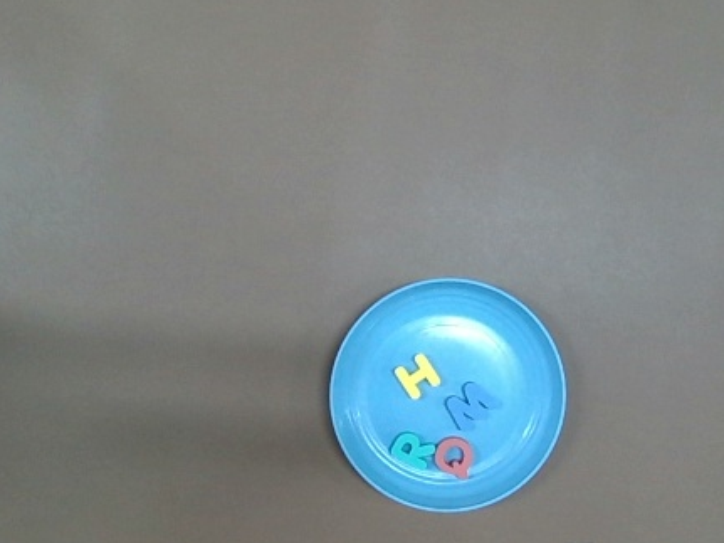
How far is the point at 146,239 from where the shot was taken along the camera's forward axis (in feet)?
1.901

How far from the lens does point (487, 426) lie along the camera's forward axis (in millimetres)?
545

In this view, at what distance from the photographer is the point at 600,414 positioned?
54.6 centimetres

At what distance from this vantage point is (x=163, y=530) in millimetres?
572

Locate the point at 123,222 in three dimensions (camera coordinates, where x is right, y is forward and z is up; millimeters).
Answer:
(-204, 581, 41)

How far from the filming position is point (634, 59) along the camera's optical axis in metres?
0.553

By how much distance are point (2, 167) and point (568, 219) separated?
1.604 ft

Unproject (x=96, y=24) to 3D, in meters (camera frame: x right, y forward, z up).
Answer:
(-0.224, 0.588, 0.209)

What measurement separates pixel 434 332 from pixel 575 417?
0.479 ft

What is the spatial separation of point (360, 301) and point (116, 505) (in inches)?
11.01

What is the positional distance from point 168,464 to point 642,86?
526 millimetres

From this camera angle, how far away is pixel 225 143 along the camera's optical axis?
576 mm

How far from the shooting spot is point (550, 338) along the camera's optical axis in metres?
0.527

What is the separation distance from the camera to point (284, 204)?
1.874ft

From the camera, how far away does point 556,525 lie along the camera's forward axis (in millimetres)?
547

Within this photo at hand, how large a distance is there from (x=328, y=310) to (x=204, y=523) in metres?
0.218

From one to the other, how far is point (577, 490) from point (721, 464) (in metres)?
0.131

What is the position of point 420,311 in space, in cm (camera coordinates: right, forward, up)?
(5.0, 54.8, -3.4)
